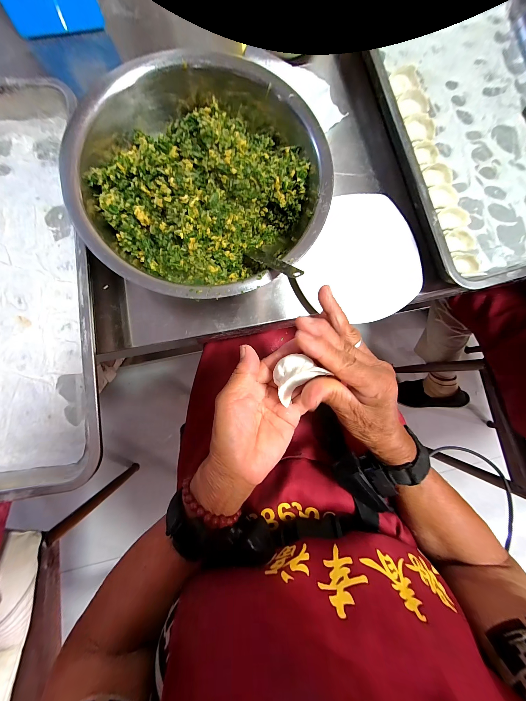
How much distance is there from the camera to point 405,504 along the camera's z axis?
0.834 ft

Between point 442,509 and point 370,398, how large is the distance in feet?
0.538

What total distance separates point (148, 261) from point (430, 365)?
34.08 inches

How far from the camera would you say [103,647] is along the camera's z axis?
7.59 inches

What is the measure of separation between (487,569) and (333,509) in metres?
0.153

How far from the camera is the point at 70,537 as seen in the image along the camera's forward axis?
2.563 ft

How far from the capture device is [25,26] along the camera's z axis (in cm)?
32.5

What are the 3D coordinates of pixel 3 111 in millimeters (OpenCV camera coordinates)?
(-335, -308, 299)

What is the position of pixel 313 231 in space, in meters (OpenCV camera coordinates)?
(0.055, -0.131, 0.256)

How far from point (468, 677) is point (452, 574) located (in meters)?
0.140

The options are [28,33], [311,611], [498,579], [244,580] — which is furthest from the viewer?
[28,33]

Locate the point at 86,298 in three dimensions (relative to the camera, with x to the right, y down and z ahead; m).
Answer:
(-0.202, -0.060, 0.265)

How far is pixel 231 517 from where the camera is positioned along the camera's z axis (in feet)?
0.727

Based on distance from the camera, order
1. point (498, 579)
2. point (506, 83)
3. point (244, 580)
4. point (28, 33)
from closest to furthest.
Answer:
1. point (244, 580)
2. point (498, 579)
3. point (28, 33)
4. point (506, 83)

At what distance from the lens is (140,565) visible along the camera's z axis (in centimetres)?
21.3

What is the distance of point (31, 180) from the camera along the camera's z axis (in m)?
0.314

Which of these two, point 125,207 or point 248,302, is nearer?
point 125,207

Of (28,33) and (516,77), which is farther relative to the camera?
(516,77)

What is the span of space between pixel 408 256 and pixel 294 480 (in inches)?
13.64

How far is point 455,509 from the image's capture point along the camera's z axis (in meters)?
0.244

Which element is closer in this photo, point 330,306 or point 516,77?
point 330,306

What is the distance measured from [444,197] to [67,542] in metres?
1.346

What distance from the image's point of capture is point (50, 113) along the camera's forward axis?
12.01 inches
